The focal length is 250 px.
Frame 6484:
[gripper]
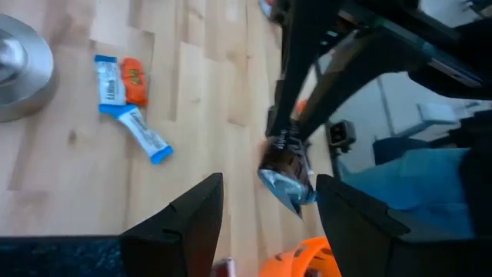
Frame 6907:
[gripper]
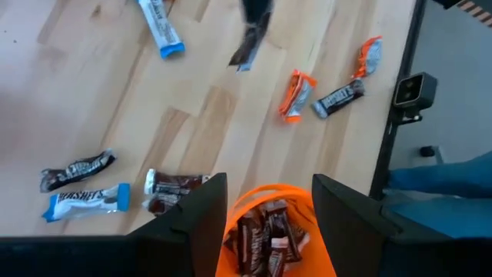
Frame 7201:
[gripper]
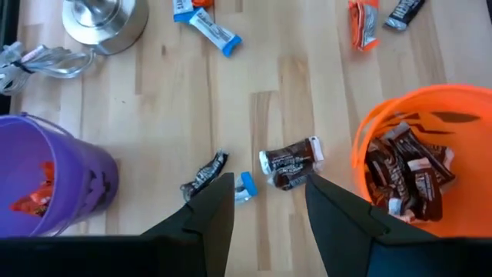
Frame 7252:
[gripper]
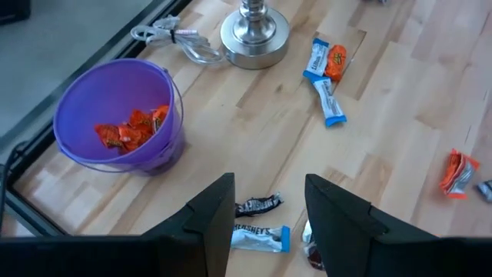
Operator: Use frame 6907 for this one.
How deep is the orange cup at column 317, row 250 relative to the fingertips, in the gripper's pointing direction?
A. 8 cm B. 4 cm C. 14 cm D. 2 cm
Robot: C.
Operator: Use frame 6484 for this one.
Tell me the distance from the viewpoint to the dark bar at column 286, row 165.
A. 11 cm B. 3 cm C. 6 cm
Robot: A.
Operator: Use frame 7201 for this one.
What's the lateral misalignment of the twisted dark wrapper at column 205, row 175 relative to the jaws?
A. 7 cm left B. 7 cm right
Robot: A.
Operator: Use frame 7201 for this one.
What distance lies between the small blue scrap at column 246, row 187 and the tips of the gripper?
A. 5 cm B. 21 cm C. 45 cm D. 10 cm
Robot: B.
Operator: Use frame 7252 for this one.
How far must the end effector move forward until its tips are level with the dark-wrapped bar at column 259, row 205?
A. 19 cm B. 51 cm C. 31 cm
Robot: A.
